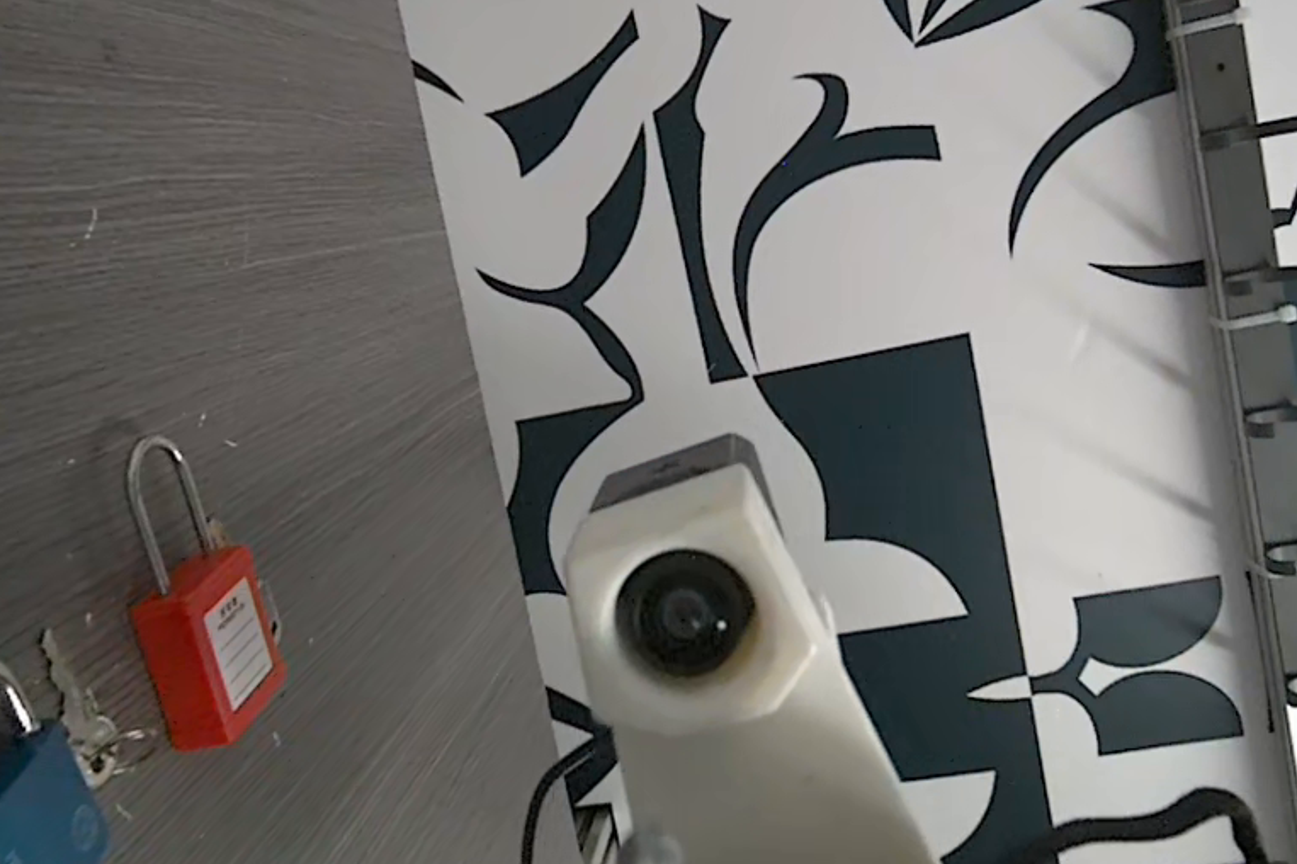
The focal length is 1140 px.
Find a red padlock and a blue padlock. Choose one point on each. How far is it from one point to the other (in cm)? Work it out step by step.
Red padlock: at (211, 648), depth ~ 33.8 cm
Blue padlock: at (19, 841), depth ~ 26.3 cm
Gap in the image plane ~ 3.0 cm
Depth gap = 33.8 - 26.3 = 7.5 cm
Straight-line distance = sqrt(gap in the image plane**2 + depth gap**2) = sqrt(3.0**2 + 7.5**2) = 8.1 cm
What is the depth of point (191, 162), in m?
0.412
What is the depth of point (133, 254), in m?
0.368
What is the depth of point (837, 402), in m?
0.715
